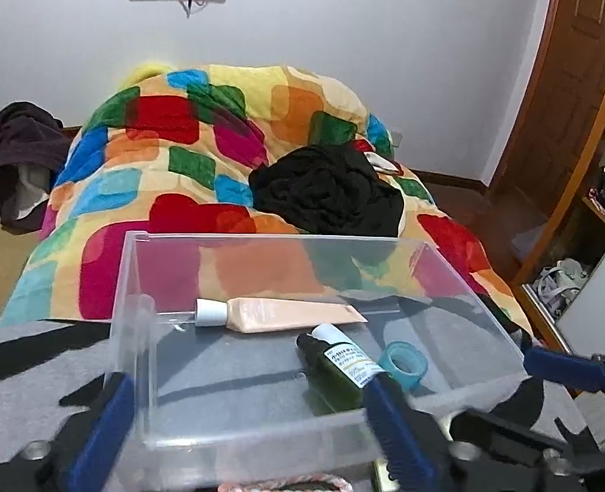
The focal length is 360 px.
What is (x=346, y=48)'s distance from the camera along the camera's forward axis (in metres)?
1.597

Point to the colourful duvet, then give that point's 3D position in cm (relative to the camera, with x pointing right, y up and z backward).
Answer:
(228, 138), at (-15.6, 23.6, -75.7)

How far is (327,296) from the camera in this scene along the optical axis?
1.048ft

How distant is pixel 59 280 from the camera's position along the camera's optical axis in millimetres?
361

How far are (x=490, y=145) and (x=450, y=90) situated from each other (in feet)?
1.965

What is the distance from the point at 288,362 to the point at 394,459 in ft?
0.612

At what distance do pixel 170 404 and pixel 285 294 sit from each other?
0.134 meters

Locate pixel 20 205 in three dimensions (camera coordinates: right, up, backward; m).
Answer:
(-0.659, 0.116, -0.665)

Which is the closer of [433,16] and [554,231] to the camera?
[554,231]

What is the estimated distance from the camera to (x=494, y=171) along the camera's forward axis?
7.509ft

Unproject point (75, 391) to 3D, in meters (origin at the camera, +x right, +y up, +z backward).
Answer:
(-0.145, -0.092, -0.186)

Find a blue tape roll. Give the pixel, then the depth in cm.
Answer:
[403, 365], 27.1 cm

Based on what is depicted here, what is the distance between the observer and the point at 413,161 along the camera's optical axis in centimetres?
219.7

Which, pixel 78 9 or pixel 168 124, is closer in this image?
pixel 168 124

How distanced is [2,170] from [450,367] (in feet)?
3.040

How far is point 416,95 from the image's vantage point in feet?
6.147

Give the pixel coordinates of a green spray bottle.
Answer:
(334, 371)

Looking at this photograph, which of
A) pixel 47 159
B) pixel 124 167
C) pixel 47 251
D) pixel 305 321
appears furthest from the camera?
pixel 47 159

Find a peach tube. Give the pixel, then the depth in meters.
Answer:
(281, 312), 0.287 meters

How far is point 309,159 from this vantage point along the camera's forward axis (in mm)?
772

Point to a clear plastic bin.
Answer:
(134,315)

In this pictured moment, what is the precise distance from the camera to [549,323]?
4.170 feet
